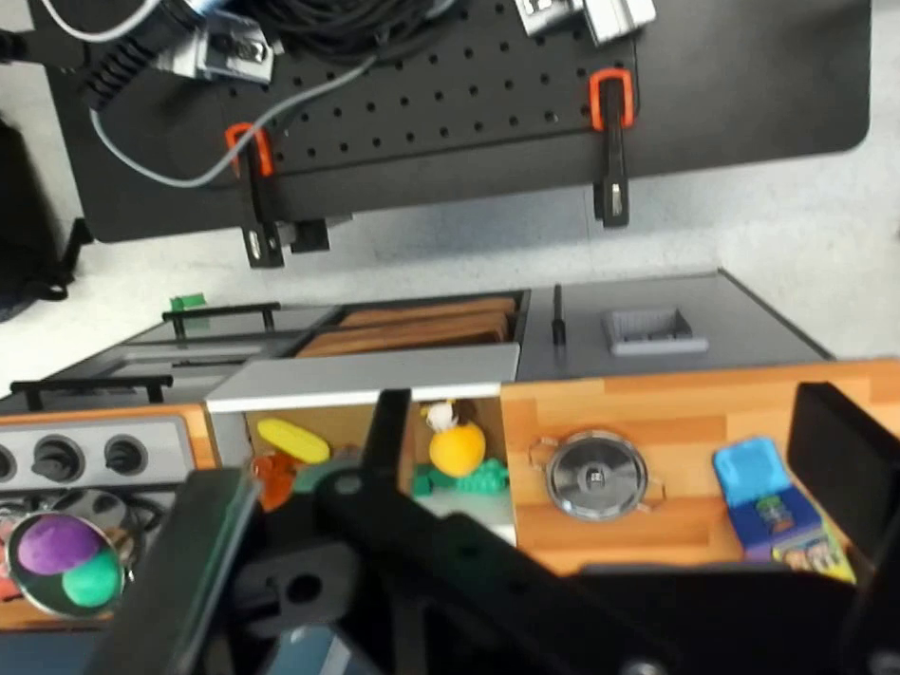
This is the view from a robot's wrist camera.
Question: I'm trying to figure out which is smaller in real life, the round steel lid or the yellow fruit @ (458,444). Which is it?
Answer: the yellow fruit

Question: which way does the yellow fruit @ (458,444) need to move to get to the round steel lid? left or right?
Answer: right

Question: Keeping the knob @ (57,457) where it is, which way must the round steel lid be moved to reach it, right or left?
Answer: left

